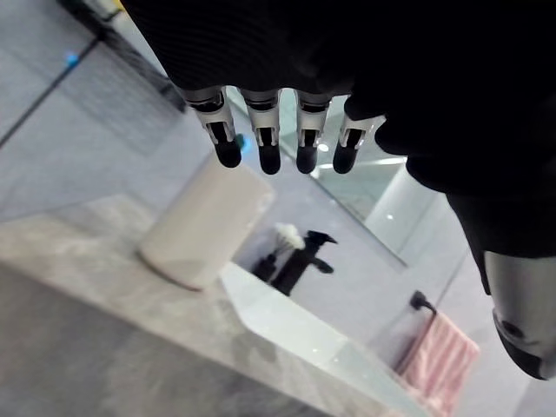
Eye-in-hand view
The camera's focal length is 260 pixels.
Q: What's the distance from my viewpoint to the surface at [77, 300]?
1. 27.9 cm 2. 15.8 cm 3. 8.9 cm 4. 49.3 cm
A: 2.
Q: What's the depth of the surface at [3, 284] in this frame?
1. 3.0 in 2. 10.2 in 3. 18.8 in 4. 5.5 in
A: 4.
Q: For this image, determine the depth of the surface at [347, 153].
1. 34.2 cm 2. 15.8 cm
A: 2.
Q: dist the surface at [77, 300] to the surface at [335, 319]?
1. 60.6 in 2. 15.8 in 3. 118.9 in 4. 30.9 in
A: 4.
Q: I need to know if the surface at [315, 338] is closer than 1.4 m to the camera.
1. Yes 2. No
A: 1.
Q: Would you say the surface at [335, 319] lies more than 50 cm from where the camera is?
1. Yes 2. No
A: 1.
